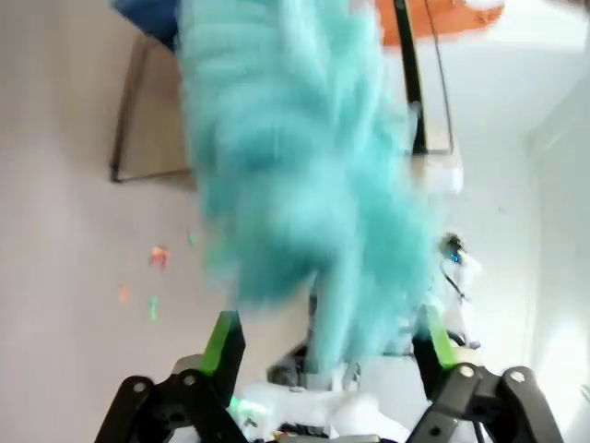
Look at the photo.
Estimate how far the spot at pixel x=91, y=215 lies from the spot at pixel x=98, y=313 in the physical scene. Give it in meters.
0.112 meters.
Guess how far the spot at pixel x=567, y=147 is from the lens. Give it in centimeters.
270.2 centimeters.
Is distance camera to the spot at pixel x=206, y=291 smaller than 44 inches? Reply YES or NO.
YES.
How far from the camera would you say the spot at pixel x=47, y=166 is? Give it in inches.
10.5 inches.
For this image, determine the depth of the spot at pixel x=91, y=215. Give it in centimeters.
32.5 centimeters.
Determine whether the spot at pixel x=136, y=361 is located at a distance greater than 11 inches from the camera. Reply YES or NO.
YES.
